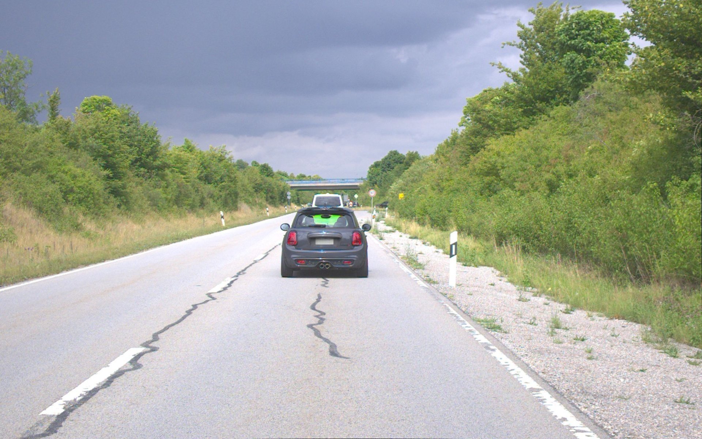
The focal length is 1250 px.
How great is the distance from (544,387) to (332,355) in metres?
2.83

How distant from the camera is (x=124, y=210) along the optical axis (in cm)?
6148

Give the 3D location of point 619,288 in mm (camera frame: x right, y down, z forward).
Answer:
(4801, 1289, 22165)

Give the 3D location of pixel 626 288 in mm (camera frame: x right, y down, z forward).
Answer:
(4880, 1288, 21985)

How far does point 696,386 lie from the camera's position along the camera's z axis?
1105 centimetres

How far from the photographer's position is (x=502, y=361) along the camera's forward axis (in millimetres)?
11990

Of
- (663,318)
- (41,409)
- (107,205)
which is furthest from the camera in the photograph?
(107,205)

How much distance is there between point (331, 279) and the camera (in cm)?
2423

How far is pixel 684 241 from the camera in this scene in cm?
2012

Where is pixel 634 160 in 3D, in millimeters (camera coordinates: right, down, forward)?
(7224, -1382, 31701)

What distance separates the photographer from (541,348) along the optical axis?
13.3 m

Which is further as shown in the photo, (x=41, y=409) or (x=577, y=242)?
(x=577, y=242)

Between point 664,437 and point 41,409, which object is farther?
point 41,409

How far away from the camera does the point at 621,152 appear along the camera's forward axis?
3528 cm

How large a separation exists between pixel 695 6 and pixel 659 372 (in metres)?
13.0

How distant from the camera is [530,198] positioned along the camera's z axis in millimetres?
38390

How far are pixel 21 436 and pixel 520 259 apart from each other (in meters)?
25.3

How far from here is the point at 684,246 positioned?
20.1 meters

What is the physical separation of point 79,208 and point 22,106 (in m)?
5.77

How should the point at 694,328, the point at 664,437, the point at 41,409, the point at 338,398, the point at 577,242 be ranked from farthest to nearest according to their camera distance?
the point at 577,242, the point at 694,328, the point at 338,398, the point at 41,409, the point at 664,437

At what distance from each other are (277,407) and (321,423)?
714 mm

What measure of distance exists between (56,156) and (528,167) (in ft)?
69.3

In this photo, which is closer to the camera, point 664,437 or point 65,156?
point 664,437
